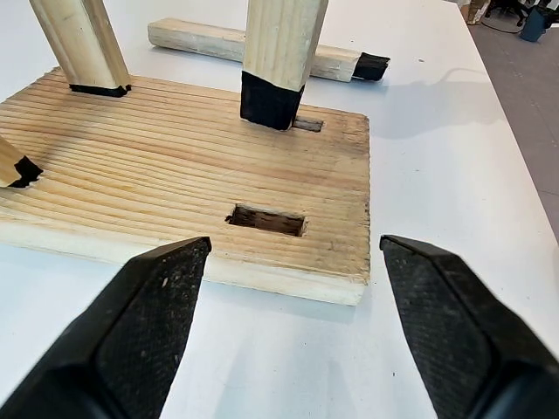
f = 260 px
Q1. If I'm looking through this camera, how far away is the point at (133, 278)?
A1. 63 mm

Q2. which of the point at (427, 261) and the point at (356, 274) does the camera see from farther away
A2. the point at (356, 274)

Q3. The point at (63, 221) to the point at (133, 278), how far?
A3. 98 mm

Q4. is the point at (286, 99) more distant from the lens than the point at (76, 222)
A4. yes

